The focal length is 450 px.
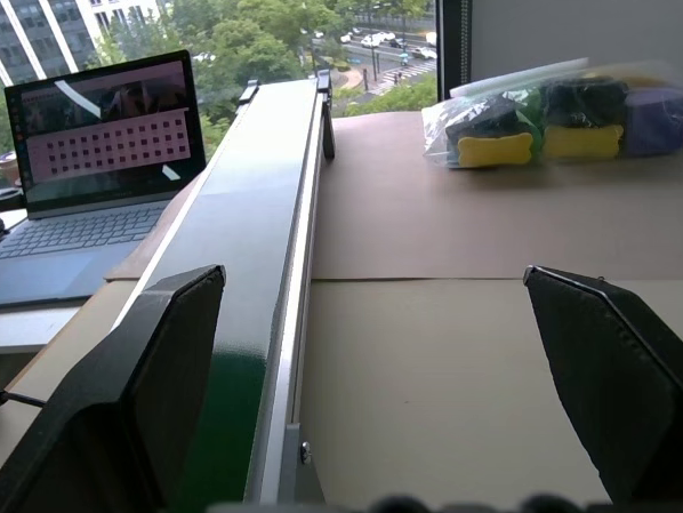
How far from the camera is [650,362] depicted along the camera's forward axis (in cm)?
6.6

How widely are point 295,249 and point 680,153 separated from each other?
399 mm

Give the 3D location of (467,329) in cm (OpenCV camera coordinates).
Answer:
(7.7, 4.5, 27.5)

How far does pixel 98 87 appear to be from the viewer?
29.90 inches

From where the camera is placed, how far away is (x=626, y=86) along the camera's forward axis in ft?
1.342

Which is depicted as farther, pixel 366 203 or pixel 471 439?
pixel 366 203

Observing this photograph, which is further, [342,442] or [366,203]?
[366,203]

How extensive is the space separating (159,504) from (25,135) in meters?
0.895

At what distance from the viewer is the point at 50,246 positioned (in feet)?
2.067

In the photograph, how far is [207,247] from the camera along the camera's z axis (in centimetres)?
26.0

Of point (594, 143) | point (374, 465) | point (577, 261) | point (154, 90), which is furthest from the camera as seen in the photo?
point (154, 90)

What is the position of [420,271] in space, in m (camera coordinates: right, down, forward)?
(0.058, 0.011, 0.329)

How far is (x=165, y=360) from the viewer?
0.069 metres

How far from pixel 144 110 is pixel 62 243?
0.269m

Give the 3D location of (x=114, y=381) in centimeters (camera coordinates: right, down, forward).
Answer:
(-3.1, 1.7, 6.1)

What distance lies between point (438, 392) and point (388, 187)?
0.828 ft

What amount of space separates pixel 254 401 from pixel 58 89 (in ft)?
2.720

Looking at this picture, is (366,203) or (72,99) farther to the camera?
(72,99)

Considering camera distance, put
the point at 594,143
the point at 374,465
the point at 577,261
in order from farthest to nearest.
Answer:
the point at 594,143 > the point at 577,261 > the point at 374,465

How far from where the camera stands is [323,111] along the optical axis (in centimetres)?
50.7

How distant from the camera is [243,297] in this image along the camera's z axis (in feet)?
0.698

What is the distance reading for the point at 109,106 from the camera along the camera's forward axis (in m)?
0.756

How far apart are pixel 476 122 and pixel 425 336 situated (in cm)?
24.7
